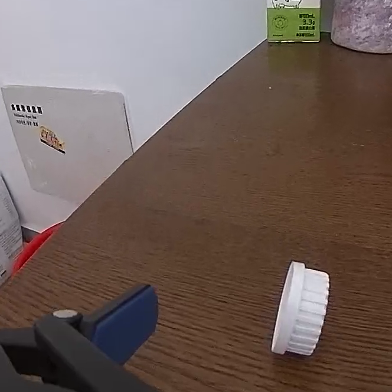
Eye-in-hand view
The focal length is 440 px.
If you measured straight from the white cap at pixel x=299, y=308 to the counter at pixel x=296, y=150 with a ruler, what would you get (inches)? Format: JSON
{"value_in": 7.3}
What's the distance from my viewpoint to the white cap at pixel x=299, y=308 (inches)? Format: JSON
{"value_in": 6.5}
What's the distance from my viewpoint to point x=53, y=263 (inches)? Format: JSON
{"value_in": 10.3}
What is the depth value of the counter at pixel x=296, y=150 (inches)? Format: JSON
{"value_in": 13.0}
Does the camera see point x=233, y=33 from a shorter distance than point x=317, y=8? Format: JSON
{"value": false}
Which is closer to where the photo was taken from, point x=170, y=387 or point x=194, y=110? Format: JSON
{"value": "point x=170, y=387"}
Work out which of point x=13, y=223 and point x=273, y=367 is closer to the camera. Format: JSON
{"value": "point x=273, y=367"}
